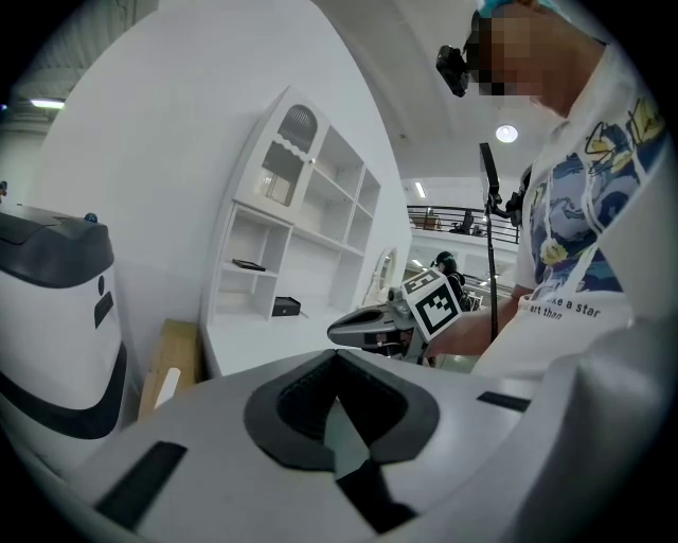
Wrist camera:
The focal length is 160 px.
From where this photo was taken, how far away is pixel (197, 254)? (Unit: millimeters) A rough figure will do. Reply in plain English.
The camera depth at pixel (197, 254) is 596 mm.
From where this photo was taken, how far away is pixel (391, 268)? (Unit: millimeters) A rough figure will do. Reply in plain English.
The camera depth at pixel (391, 268) is 2249 mm.
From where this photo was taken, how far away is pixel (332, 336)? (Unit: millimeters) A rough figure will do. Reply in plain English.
The camera depth at pixel (332, 336) is 233 mm.
